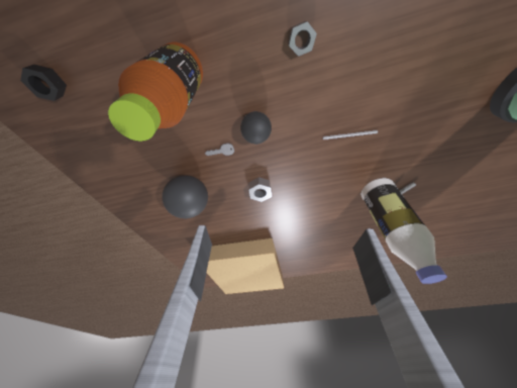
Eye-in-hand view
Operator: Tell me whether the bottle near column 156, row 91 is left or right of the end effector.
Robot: left
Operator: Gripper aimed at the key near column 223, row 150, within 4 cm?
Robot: Nope
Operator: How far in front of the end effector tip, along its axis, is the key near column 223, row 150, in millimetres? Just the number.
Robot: 199
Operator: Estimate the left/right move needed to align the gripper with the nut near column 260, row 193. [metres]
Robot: left: 0.017
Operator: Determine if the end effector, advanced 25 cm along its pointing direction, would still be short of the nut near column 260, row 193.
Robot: Nope
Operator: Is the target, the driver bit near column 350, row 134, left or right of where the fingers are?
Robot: right
